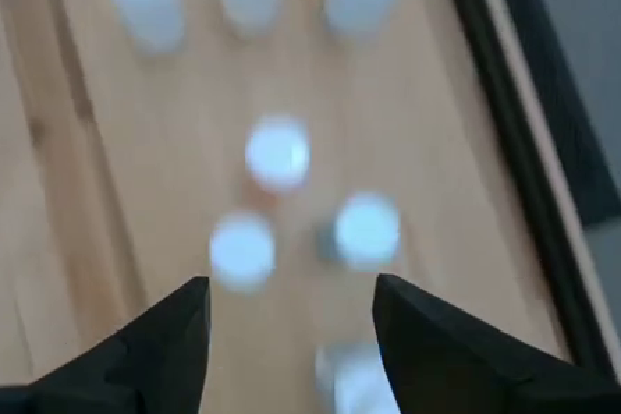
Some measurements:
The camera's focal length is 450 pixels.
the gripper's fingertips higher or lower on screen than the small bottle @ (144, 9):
lower
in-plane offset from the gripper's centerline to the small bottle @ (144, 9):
8 centimeters to the left; 8 centimeters up
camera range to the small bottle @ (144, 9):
30 centimeters
